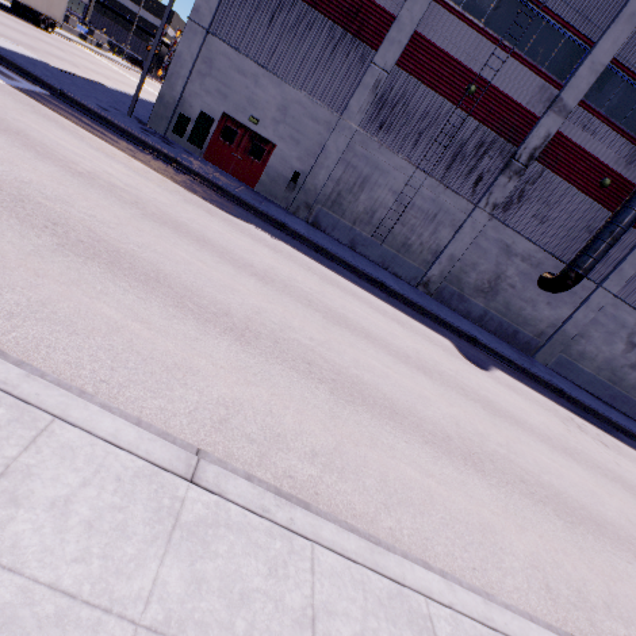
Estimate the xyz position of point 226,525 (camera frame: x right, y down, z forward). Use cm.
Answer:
(-76, 173, 345)

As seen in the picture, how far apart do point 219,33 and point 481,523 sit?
2194cm

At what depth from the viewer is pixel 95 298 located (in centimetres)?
574

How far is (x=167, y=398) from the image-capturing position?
4808 millimetres

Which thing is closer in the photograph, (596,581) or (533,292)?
(596,581)

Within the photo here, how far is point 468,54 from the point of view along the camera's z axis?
20.7 metres

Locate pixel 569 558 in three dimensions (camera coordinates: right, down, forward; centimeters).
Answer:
(399, 388, 721)

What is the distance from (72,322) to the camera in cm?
499

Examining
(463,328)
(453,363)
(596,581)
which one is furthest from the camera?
(463,328)

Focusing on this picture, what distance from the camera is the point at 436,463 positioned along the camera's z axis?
742 cm

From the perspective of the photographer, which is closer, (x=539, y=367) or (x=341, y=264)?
(x=341, y=264)

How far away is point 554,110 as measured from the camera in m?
21.4

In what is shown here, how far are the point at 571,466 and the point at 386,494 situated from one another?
865cm

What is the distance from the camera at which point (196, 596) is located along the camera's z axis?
2.80 metres

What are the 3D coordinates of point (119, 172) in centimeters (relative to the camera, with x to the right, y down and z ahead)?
(-564, -409, 1197)

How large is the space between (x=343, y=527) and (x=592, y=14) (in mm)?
24565

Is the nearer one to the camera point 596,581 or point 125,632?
point 125,632

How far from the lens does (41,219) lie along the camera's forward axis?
6814 millimetres

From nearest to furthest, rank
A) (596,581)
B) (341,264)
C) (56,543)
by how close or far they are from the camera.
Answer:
(56,543) < (596,581) < (341,264)

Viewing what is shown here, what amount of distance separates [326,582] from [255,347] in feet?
14.0

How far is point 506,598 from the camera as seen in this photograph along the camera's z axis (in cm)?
530

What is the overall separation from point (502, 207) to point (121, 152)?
1802 cm

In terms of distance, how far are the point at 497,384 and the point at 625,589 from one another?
28.0ft
